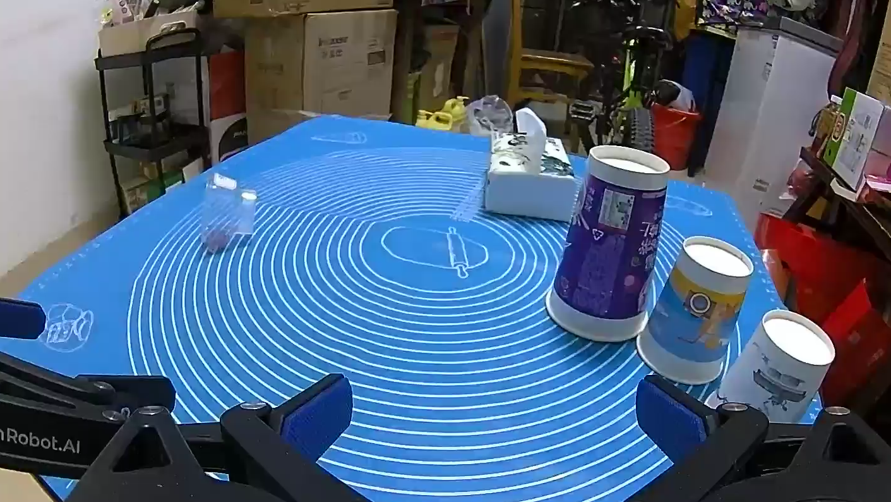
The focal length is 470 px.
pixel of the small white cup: (777,365)
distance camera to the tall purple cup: 12 inches.
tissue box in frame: Yes.
